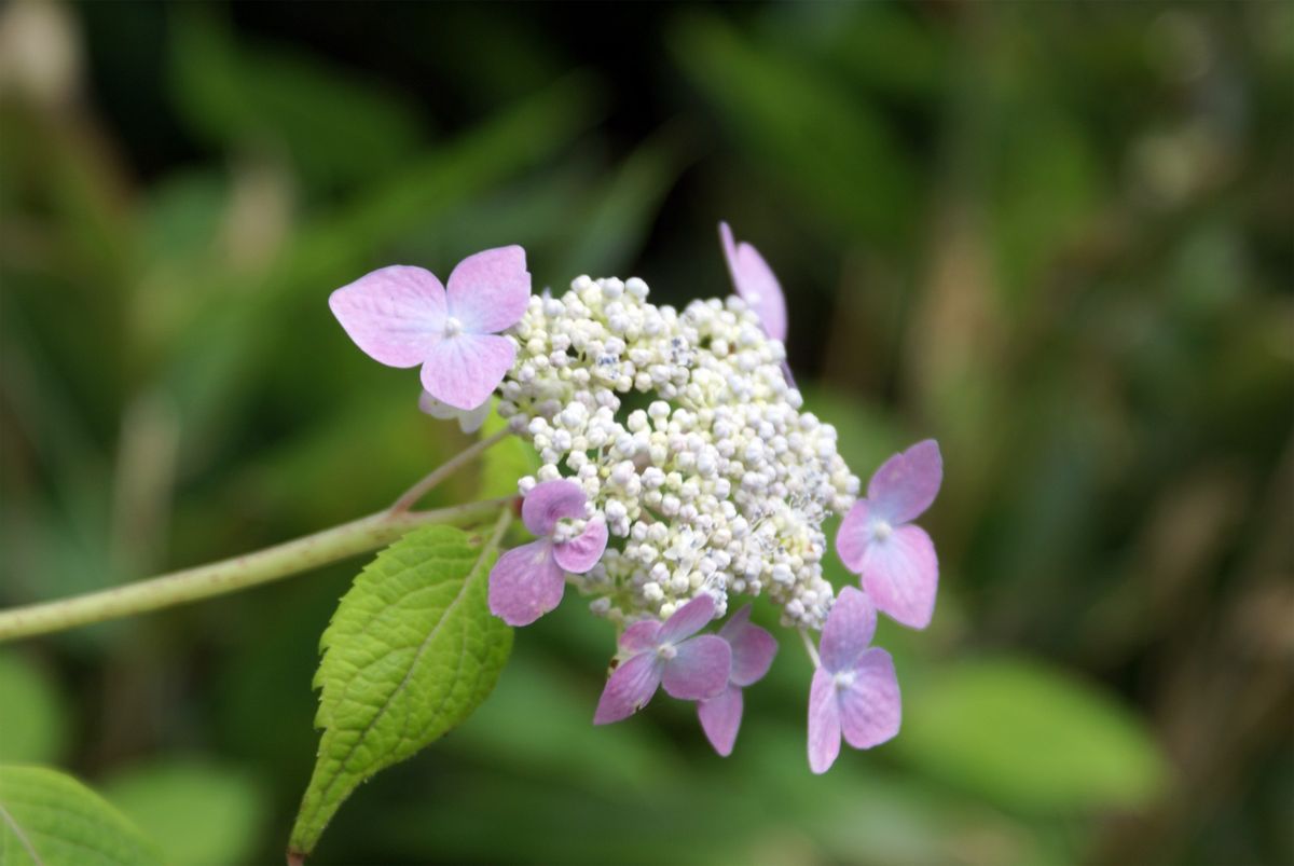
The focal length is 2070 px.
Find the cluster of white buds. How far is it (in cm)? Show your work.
Pixel: (677, 448)
Endpoints: (542, 298), (824, 619)
Apparent size = sqrt((824 - 542)^2 + (619 - 298)^2) = 427 px
Physical size: about 5.5 cm
Depth = focal length * physical size / apparent size = 2070 * 5.5 / 427 = 26.7 cm
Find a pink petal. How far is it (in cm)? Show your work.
Pixel: (756, 284)
Endpoints: (720, 223), (785, 338)
Apparent size = sqrt((785 - 720)^2 + (338 - 223)^2) = 132 px
Physical size: about 2.0 cm
Depth = focal length * physical size / apparent size = 2070 * 2.0 / 132 = 31.4 cm
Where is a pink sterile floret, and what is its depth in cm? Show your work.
Pixel: (440, 321)
Endpoints: (339, 321), (515, 321)
Apparent size = 515 - 339 = 176 px
Physical size: about 2.2 cm
Depth = focal length * physical size / apparent size = 2070 * 2.2 / 176 = 25.9 cm
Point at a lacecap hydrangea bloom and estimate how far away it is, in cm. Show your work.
Pixel: (668, 483)
Endpoints: (377, 271), (895, 679)
Apparent size = sqrt((895 - 377)^2 + (679 - 271)^2) = 659 px
Physical size: about 8.5 cm
Depth = focal length * physical size / apparent size = 2070 * 8.5 / 659 = 26.7 cm
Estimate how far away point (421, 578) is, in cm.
26.7
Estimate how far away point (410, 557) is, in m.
0.27
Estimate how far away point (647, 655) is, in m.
0.26
